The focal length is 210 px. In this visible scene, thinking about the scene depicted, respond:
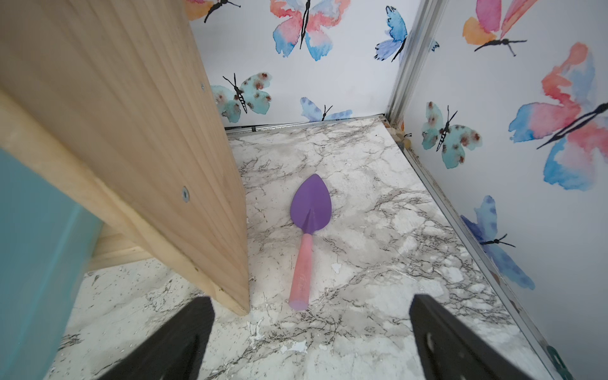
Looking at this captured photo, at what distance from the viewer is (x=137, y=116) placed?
0.10 meters

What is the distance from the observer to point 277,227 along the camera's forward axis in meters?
0.36

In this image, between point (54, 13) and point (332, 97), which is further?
point (332, 97)

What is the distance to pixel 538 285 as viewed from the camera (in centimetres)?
31.5

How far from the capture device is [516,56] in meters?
0.29

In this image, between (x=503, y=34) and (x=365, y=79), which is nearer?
(x=503, y=34)

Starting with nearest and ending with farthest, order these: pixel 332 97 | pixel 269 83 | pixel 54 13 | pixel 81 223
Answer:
1. pixel 54 13
2. pixel 81 223
3. pixel 269 83
4. pixel 332 97

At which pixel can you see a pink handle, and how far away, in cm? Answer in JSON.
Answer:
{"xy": [302, 272], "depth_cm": 28.7}

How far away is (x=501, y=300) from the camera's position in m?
0.30

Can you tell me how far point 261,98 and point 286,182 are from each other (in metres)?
0.21

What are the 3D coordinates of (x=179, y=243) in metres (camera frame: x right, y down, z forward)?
(-0.075, 0.030, 0.126)

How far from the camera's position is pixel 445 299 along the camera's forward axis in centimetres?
30.0

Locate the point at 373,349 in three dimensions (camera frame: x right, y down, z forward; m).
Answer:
(0.085, 0.188, 0.266)

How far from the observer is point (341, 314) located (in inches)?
11.34

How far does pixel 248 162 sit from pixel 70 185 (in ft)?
1.24

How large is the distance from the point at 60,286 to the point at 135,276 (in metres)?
0.27

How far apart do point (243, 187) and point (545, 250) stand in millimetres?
466

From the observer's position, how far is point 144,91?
11.2 centimetres
